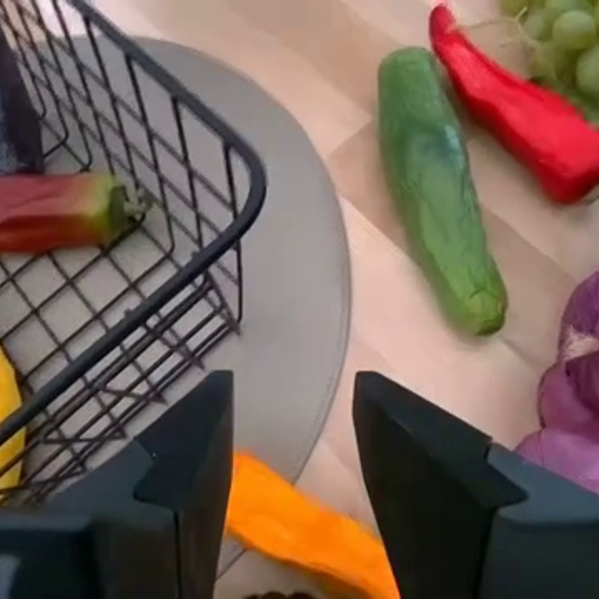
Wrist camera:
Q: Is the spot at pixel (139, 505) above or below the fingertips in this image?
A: below
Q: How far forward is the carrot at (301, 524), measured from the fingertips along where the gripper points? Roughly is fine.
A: 7 centimeters
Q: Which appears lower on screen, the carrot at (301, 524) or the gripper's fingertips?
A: the carrot at (301, 524)
